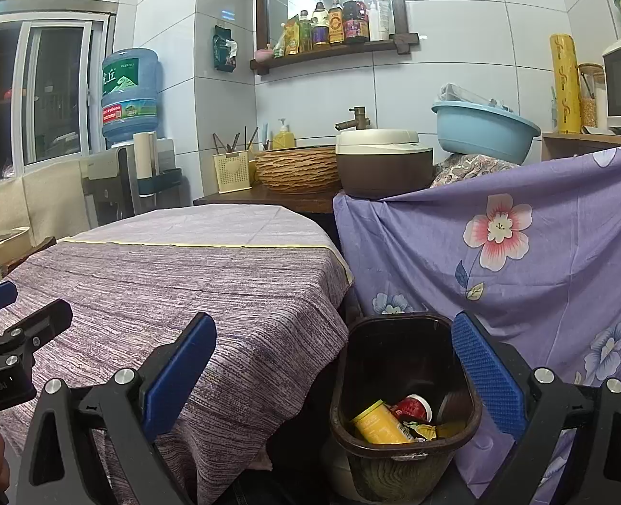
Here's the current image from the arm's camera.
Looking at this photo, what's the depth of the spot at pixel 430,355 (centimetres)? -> From the viewpoint of this photo, the spot at pixel 430,355 is 55.6 centimetres away.
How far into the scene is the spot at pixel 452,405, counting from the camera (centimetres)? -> The depth of the spot at pixel 452,405 is 43.9 centimetres.
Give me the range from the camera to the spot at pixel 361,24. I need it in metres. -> The spot at pixel 361,24 sits 0.864 metres from the camera.
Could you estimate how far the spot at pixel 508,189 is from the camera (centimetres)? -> Seen from the camera, the spot at pixel 508,189 lies at a depth of 45.1 centimetres.
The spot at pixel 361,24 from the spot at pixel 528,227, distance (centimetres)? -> Taking depth into account, the spot at pixel 361,24 and the spot at pixel 528,227 are 95.3 centimetres apart.
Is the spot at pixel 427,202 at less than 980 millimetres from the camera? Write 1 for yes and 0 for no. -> 1
